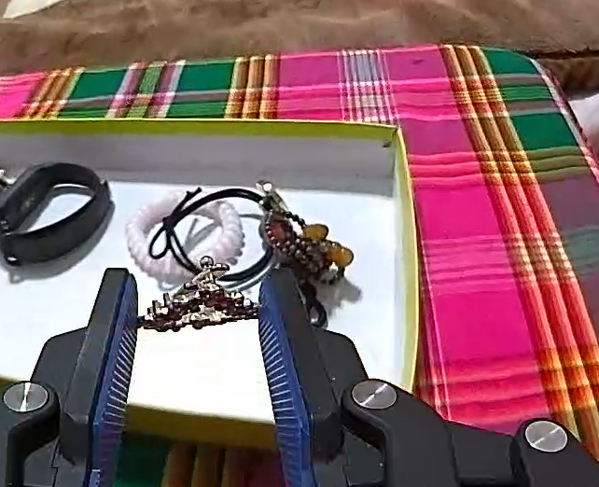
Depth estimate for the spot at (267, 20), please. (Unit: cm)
55.0 cm.

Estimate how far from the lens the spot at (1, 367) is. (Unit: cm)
22.1 cm.

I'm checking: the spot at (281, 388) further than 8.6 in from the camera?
No.

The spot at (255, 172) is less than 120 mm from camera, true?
No.

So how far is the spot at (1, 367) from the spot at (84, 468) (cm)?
18.0 cm.

